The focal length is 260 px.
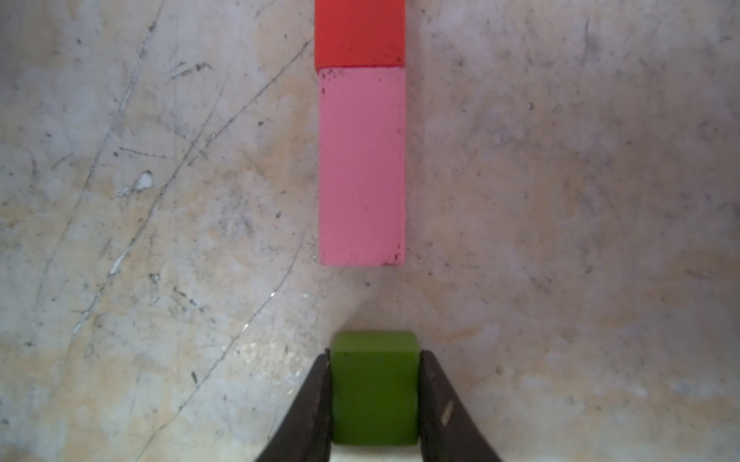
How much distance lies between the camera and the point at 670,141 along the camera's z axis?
95 millimetres

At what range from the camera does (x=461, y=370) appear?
0.325 ft

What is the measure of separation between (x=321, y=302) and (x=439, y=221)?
5.4 cm

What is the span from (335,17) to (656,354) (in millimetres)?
160

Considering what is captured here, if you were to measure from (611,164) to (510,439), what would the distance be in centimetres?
10.4

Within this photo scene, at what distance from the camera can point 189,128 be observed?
0.10 m

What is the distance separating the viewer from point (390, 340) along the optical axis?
0.09 m

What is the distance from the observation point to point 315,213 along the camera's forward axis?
10.0cm

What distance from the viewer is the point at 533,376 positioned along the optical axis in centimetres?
9.8

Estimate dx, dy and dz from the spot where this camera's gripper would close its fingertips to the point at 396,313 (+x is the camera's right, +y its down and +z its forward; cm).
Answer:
(0.9, -2.0, 0.4)

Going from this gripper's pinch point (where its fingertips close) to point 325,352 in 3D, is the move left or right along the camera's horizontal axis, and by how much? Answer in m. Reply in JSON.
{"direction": "left", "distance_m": 0.018}

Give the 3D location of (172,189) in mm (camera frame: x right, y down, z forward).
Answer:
(-79, -14, 102)

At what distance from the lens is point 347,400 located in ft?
0.29

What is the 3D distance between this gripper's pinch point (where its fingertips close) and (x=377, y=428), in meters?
0.01

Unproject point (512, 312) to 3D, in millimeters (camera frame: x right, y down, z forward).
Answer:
(53, 30, 98)

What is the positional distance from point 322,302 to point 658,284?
0.412 ft

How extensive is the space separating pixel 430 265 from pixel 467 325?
0.03 metres

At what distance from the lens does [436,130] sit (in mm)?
98

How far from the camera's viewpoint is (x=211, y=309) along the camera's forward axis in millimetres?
102

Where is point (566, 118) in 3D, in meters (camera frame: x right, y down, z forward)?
(0.073, -0.038, 0.096)

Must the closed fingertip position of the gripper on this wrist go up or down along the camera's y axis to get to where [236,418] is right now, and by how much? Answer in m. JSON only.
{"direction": "down", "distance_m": 0.020}

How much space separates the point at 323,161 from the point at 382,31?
4.3 centimetres
